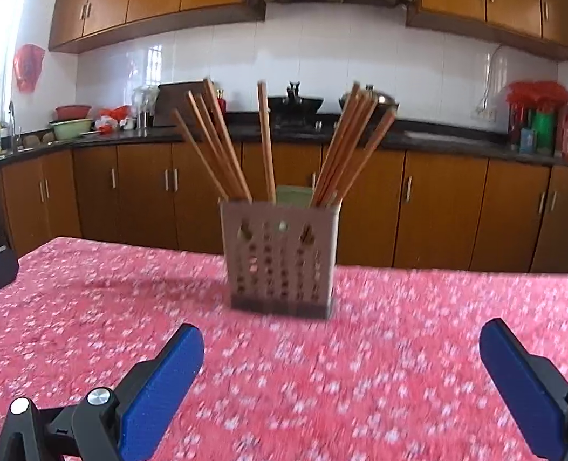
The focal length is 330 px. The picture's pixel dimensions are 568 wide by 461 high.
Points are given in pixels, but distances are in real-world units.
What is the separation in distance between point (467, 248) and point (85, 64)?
2.99 metres

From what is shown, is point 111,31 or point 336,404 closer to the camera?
point 336,404

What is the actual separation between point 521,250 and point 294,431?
5.545 ft

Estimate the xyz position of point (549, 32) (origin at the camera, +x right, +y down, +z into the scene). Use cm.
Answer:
(141.1, -113.4, 115.3)

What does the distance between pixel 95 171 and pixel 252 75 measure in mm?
1107

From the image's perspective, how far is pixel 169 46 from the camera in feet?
6.42

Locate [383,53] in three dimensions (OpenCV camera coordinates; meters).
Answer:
(0.556, -1.070, 1.732)

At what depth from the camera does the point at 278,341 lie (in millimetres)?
346

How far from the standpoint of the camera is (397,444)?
21.1 centimetres

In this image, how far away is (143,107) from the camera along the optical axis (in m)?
2.01

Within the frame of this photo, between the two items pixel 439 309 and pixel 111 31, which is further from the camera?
pixel 111 31

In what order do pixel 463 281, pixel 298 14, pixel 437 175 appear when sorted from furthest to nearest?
pixel 298 14, pixel 437 175, pixel 463 281

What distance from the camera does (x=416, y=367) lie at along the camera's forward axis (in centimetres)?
29.6

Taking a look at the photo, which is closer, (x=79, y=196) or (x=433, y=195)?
(x=433, y=195)

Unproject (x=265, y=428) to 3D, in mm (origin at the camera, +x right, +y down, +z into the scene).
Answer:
(-21, 158, 235)

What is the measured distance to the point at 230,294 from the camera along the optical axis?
403mm

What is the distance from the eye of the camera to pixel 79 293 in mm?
412

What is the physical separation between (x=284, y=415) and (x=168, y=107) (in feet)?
7.03

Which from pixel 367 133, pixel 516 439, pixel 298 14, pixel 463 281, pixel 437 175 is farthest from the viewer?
pixel 298 14

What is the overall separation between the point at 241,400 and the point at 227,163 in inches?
8.85

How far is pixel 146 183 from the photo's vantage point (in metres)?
1.66

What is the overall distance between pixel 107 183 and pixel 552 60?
2.90m

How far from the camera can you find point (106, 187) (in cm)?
172.4
